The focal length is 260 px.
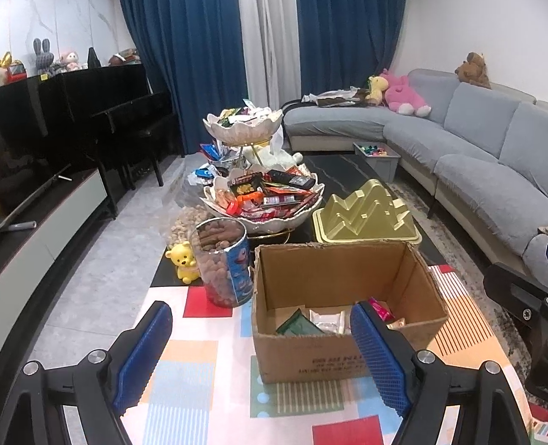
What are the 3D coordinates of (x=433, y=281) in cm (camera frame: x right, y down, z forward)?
(21.0, 7.4, 28.9)

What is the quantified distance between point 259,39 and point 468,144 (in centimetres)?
203.5

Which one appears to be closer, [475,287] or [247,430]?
[247,430]

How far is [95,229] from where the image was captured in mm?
1493

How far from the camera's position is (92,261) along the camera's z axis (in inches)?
48.08

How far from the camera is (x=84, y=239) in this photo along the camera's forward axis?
1.38m

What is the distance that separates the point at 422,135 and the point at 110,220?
2176 mm

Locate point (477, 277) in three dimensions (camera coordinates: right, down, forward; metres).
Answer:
(0.980, 0.247, 0.940)

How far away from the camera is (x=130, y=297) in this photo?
1009 millimetres

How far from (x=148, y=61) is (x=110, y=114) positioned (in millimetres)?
1329

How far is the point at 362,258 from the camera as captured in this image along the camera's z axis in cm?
37.8

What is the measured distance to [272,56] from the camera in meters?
2.17

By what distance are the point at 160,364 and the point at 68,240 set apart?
3.869 ft

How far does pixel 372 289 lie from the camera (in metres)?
0.42

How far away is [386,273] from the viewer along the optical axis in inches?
15.57

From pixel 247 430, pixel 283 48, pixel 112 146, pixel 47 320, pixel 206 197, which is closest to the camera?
pixel 247 430

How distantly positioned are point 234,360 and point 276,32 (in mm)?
2716

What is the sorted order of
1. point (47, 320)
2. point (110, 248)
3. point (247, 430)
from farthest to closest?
point (110, 248), point (47, 320), point (247, 430)

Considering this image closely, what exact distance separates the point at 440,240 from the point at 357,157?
651mm

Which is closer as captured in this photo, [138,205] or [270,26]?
[138,205]

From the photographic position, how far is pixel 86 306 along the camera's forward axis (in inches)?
37.43

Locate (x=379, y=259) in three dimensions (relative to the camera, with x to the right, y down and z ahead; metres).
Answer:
(0.165, 0.057, 0.380)

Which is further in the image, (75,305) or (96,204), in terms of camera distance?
(96,204)
